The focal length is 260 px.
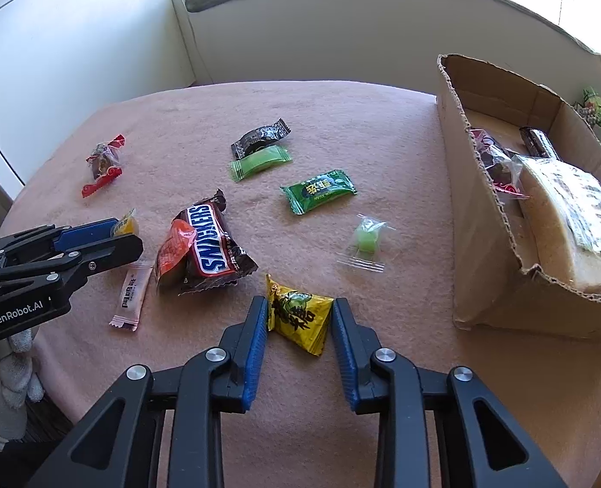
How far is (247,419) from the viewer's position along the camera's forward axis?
0.325 feet

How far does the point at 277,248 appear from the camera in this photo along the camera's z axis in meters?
0.152

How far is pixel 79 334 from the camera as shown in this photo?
0.126 metres

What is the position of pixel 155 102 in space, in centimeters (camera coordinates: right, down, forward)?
(-22.7, -22.1, 32.5)

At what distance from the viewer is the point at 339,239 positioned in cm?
15.2

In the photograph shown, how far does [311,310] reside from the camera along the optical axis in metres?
0.117

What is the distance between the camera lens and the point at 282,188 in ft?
0.565

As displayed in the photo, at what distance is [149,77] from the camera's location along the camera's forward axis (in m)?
0.527

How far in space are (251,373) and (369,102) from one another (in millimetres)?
266

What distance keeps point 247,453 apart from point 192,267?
0.096m

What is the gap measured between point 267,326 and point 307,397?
0.038 m

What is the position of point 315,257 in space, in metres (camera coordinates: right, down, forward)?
(0.009, 0.008, 0.146)

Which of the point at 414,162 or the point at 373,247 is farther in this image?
the point at 414,162

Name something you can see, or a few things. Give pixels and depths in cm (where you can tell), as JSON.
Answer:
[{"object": "bread loaf", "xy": [574, 221]}, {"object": "pink sachet", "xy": [132, 296], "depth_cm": 13.6}, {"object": "cardboard box", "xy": [492, 242], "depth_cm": 7.8}, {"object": "yellow-topped snack cup", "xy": [125, 225], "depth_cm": 14.7}]

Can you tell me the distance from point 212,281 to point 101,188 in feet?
0.669

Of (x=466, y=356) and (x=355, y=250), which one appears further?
(x=355, y=250)

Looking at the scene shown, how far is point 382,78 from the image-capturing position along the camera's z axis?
566 mm

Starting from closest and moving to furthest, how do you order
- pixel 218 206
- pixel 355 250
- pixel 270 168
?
pixel 355 250
pixel 218 206
pixel 270 168
